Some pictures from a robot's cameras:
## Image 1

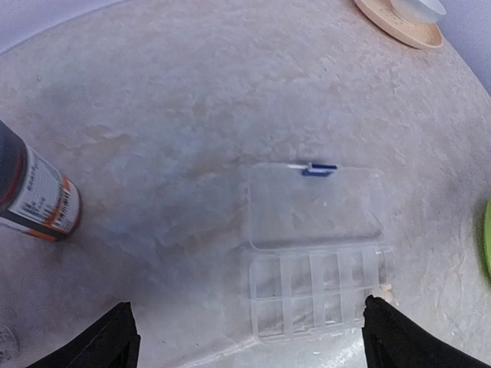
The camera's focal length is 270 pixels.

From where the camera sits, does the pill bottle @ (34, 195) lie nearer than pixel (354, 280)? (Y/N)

Y

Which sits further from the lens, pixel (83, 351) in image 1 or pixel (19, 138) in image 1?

pixel (19, 138) in image 1

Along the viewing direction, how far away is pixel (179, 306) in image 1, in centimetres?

18.0

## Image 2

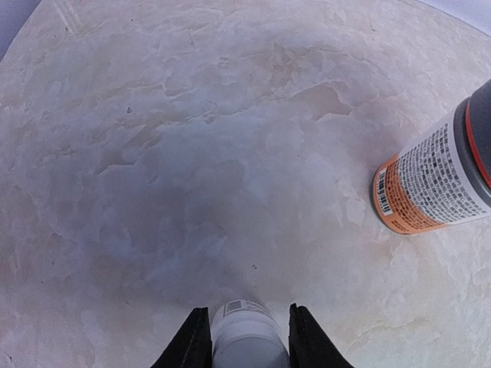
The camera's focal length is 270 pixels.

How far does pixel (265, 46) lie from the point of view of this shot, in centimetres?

19.3

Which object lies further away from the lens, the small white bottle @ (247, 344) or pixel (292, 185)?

pixel (292, 185)

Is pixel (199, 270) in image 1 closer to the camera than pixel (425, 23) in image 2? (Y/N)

Y

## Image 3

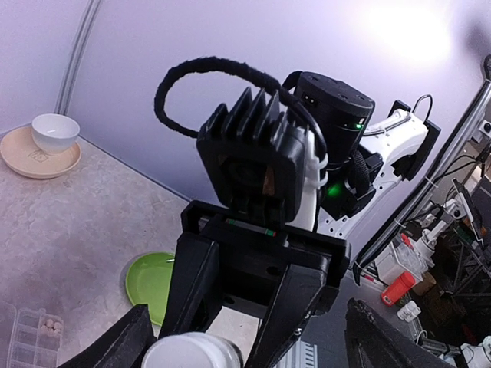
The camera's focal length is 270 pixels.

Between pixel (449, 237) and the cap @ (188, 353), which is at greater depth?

pixel (449, 237)

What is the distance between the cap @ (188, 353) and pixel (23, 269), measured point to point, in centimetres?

38.5

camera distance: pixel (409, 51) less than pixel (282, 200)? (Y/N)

N

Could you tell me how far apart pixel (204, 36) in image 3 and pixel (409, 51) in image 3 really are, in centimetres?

49.2

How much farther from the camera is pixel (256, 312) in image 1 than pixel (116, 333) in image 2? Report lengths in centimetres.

5.4

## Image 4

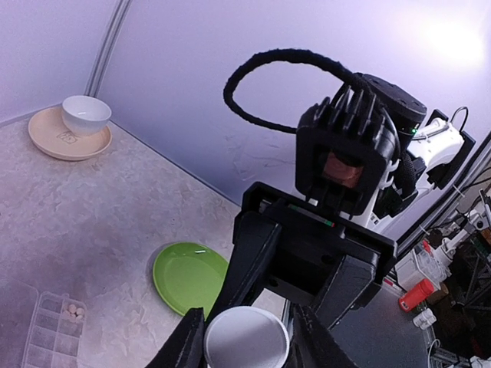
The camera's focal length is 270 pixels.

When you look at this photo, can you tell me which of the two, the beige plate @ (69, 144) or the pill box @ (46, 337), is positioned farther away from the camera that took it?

beige plate

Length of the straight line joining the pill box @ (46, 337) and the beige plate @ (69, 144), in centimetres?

40.6

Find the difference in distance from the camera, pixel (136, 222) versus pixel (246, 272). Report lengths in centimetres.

33.0

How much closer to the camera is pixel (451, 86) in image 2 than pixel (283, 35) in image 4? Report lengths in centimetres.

35.5

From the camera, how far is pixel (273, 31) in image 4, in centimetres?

55.3

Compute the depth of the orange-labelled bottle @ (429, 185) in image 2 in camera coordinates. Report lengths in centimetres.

10.2

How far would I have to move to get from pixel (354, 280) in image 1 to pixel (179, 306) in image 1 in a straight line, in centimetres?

14.3

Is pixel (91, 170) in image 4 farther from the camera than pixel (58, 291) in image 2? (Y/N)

Y

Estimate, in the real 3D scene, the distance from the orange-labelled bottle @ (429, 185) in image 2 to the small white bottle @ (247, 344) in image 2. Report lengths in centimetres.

10.0

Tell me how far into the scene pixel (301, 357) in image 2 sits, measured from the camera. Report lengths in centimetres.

6.9

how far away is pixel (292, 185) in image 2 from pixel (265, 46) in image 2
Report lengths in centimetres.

11.3

